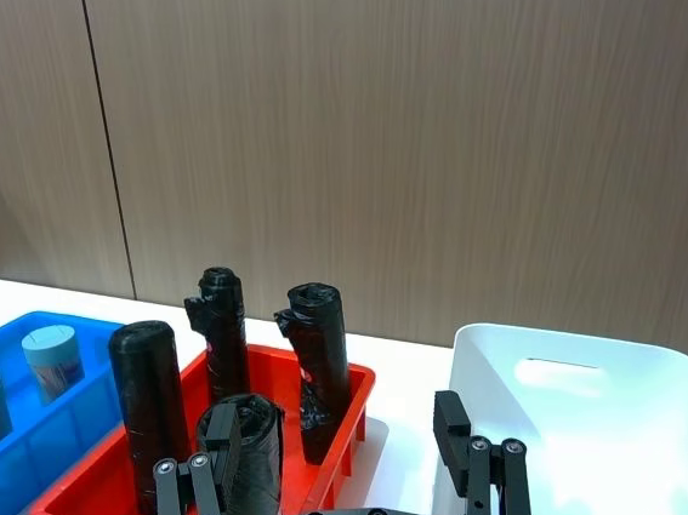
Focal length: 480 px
In three-dimensional space, how far apart are point column 396, row 504 and point column 424, row 78?
Answer: The direct distance between point column 396, row 504 and point column 424, row 78 works out to 16.8 in.
Distance of point column 396, row 504 from the lens?
Answer: Looking through the camera, point column 396, row 504 is about 15.6 in away.
What distance is point column 485, row 328 from the camera at?
Answer: The distance between the lens and point column 485, row 328 is 17.4 in.
Check whether point column 296, row 462 lies at a greater depth than point column 132, row 81. (Y/N)
Answer: N.
How far back from the lens is point column 652, row 365?
Answer: The depth at point column 652, row 365 is 16.3 in.
How long would a straight line from point column 296, row 462 to point column 439, row 113 be?
Answer: Going straight from point column 296, row 462 to point column 439, row 113 covers 15.5 in.
Depth reading at point column 424, row 78?
Answer: From where the picture was taken, point column 424, row 78 is about 20.7 in away.
